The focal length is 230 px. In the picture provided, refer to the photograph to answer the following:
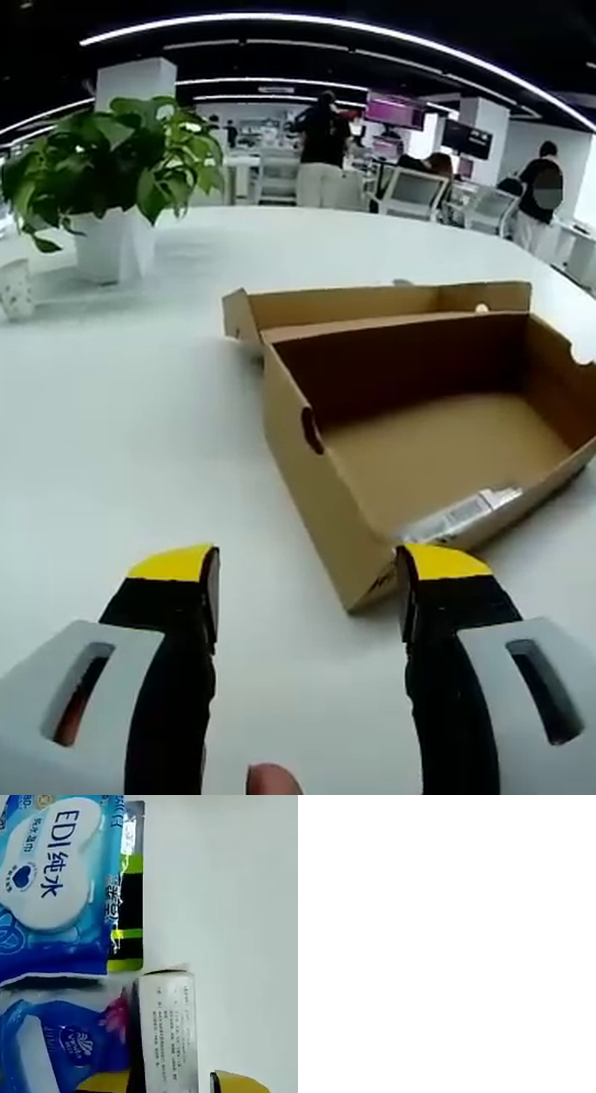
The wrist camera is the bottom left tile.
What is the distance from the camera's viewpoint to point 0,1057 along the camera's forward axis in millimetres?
99

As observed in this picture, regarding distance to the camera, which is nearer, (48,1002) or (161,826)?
(48,1002)

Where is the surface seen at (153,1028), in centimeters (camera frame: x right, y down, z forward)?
(0.2, 3.9, 10.3)

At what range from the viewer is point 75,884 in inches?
5.38

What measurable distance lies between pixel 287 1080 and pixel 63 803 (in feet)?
1.019

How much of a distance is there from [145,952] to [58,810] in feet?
0.434

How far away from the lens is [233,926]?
0.598 ft

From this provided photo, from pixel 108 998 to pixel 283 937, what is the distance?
15.9 cm

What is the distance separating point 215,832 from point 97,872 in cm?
12.7

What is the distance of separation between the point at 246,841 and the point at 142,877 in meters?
0.113

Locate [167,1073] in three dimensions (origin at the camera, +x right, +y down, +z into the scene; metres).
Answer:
(0.008, 0.063, 0.100)

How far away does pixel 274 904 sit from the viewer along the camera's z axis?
0.189 metres

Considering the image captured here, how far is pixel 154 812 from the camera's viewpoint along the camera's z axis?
7.77 inches

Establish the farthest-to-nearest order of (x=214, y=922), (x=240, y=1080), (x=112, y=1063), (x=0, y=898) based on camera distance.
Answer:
1. (x=214, y=922)
2. (x=0, y=898)
3. (x=112, y=1063)
4. (x=240, y=1080)

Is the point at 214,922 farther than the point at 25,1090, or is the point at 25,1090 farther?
the point at 214,922

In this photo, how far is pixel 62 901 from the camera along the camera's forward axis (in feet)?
0.439

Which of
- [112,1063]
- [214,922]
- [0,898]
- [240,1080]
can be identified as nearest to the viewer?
[240,1080]

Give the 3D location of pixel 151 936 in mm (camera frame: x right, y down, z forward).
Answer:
(2, -6, 176)

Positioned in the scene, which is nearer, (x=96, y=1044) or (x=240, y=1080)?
(x=240, y=1080)

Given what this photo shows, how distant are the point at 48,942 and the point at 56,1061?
0.066 metres

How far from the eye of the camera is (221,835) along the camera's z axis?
0.650 ft

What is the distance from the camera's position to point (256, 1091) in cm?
7.4

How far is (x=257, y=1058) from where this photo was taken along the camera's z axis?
164 mm
